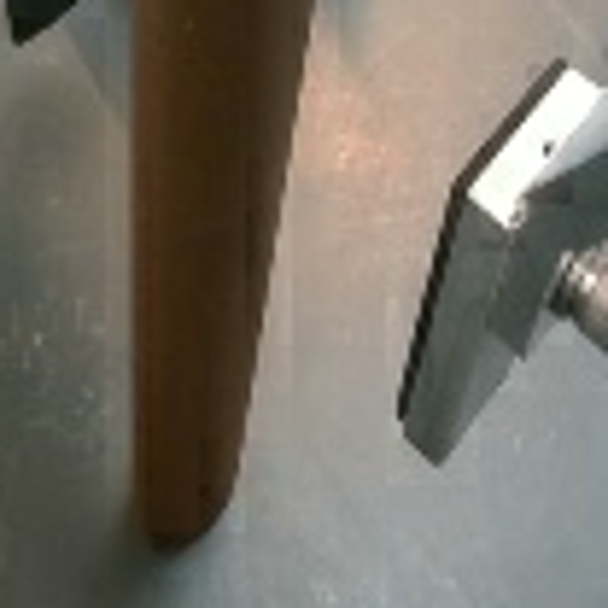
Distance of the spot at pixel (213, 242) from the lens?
Approximately 6 inches.
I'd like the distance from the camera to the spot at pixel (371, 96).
Approximately 12 inches.
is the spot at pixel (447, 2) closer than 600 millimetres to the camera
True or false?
True.
